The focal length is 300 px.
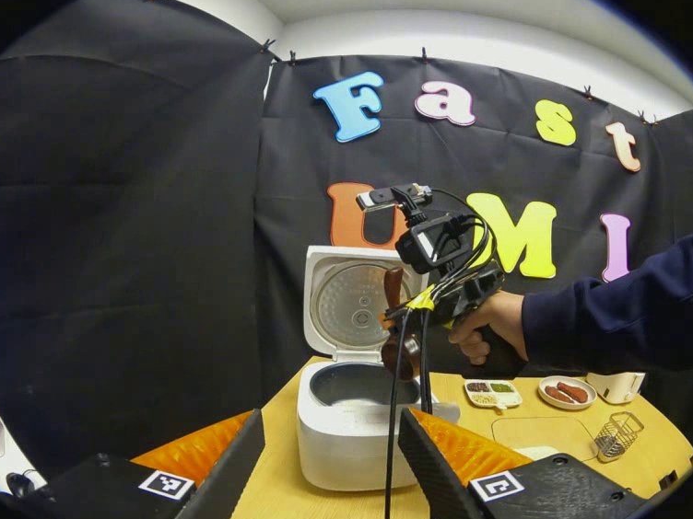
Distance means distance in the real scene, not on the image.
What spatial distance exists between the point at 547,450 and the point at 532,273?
0.613 m

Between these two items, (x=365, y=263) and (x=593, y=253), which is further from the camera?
(x=593, y=253)

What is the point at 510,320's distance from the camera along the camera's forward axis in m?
0.254

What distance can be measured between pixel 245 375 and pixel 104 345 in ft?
1.572

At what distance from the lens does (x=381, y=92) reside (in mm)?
882

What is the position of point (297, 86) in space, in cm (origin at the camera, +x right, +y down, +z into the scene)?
(-18.1, -75.3, 92.3)

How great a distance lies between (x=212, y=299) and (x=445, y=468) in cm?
79.7

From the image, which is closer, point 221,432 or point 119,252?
point 221,432

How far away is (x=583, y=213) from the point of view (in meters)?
0.752

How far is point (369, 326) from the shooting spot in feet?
1.731

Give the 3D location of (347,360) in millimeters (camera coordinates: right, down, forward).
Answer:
(3, 217, 528)

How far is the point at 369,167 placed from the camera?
890 millimetres

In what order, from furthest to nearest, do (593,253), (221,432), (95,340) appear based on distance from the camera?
1. (593,253)
2. (95,340)
3. (221,432)

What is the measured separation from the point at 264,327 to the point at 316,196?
19.94 inches

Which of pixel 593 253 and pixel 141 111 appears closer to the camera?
pixel 141 111

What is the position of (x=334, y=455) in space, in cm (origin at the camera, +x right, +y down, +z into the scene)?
(-1.4, 25.8, 27.2)

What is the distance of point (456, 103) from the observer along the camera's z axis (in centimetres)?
83.5

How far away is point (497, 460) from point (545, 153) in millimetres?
1073

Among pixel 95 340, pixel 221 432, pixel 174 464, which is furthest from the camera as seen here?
pixel 95 340

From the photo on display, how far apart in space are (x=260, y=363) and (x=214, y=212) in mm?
587

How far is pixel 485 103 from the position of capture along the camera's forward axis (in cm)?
81.9

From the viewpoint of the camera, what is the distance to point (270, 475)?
309 millimetres

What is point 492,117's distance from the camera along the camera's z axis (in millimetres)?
817
